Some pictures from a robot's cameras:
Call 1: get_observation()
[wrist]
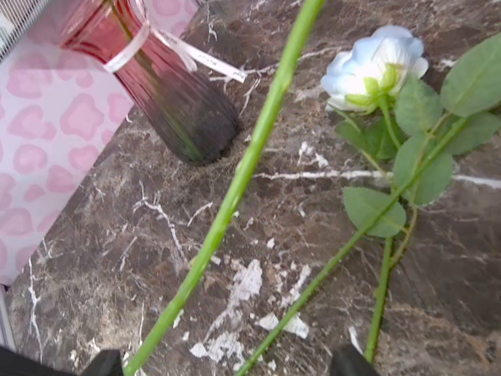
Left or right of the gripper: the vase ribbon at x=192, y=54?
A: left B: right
A
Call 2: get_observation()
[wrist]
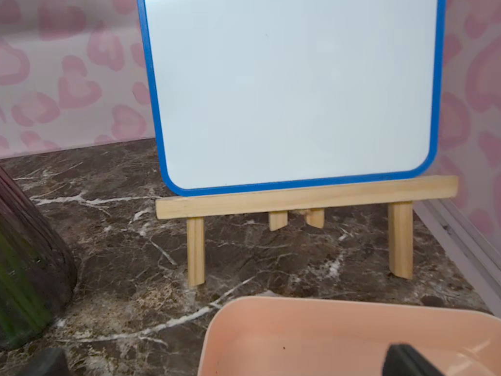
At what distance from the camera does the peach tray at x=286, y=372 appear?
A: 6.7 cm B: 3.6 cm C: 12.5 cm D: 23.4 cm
D
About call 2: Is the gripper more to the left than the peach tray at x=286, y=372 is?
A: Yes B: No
A
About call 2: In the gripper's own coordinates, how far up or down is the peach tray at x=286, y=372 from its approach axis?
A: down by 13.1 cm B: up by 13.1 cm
A
